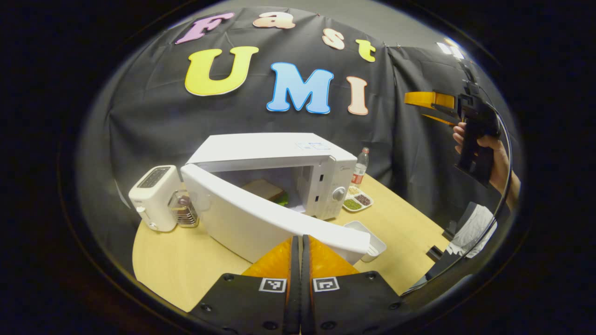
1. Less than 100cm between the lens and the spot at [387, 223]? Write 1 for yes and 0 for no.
1
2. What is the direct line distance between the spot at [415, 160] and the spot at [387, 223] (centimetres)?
I get 64.3cm.
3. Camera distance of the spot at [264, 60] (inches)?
The camera is 20.4in from the spot at [264, 60].
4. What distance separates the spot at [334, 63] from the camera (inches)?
Maybe 24.7in.
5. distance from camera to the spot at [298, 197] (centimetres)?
Somewhere near 52.9cm.
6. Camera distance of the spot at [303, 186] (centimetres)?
47.3cm, roughly.
